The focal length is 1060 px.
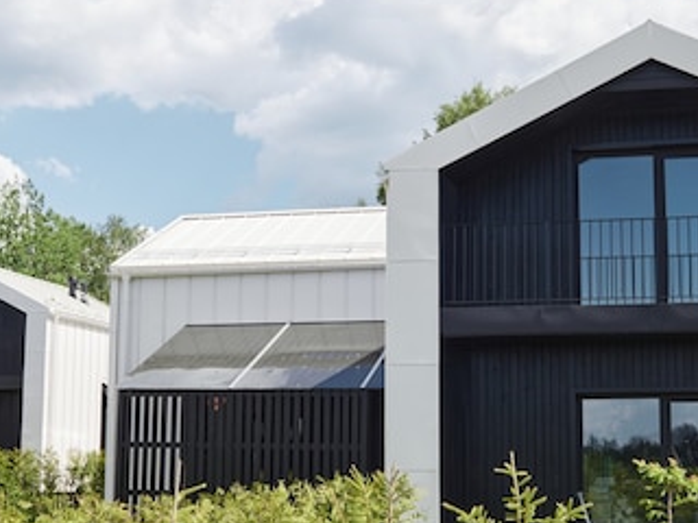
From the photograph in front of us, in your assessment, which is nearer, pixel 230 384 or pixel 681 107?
pixel 681 107

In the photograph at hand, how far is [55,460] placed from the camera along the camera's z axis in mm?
25730

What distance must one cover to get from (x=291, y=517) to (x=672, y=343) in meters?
7.00

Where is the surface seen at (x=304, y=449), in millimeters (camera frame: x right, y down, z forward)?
(-680, 2890, 16131)

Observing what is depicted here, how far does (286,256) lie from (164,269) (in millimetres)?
2461

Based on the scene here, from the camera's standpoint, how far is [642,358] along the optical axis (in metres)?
14.0

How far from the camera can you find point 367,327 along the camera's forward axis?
19.9 metres

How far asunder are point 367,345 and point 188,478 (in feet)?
13.5

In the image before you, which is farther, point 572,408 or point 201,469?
point 201,469

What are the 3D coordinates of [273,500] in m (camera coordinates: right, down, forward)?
(-0.69, 2.19, 9.67)

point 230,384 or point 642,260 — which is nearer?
point 642,260

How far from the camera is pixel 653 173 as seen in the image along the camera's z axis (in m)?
14.7

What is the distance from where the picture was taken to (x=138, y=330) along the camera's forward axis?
843 inches

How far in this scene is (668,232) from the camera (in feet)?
47.0

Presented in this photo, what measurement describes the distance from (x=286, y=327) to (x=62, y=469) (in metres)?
9.22

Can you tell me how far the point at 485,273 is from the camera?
47.9 ft

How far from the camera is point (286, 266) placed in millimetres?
20809

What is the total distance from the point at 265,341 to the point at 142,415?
3.41 m

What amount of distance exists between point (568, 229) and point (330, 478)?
17.0ft

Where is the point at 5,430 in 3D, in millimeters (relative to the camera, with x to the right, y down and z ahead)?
(-9145, 4513, 28390)

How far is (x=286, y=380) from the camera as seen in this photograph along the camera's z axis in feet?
56.7
